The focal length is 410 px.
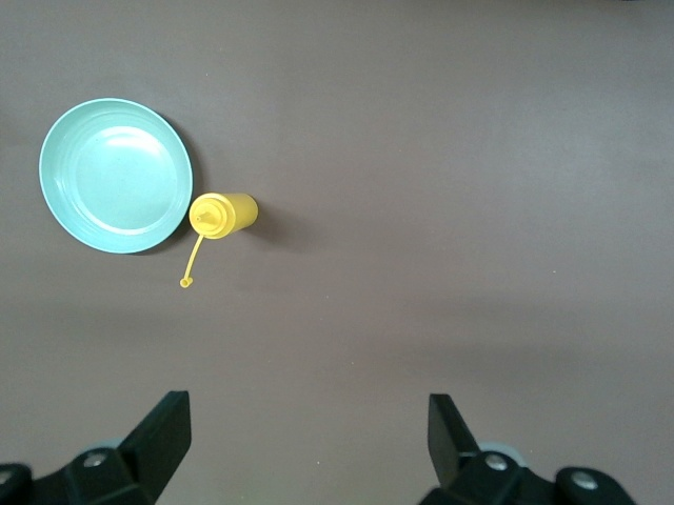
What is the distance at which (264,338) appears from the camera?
588 mm

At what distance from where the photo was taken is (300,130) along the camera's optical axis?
54.1cm

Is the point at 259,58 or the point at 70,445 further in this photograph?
the point at 70,445

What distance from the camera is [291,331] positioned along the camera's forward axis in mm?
586

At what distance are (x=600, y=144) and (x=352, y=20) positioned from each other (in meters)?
0.370

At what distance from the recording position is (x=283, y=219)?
0.560 metres

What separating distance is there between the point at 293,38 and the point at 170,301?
1.297 ft

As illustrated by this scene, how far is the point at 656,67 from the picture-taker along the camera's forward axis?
529 mm

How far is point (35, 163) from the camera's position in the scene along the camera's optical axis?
0.548m

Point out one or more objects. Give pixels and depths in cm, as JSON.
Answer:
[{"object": "yellow mustard bottle", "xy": [223, 213], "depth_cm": 41.6}, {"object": "mint-green plate", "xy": [117, 175], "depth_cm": 54.3}]

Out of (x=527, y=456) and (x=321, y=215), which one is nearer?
(x=321, y=215)

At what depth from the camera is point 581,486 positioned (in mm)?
92

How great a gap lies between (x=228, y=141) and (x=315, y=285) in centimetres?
22.9

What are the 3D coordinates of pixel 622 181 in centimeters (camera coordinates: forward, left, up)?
(55.2, -38.8, 10.0)

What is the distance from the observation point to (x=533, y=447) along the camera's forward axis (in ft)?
2.023

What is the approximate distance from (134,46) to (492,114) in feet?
1.564

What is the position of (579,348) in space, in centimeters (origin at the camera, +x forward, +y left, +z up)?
(59.1, -35.1, -13.8)
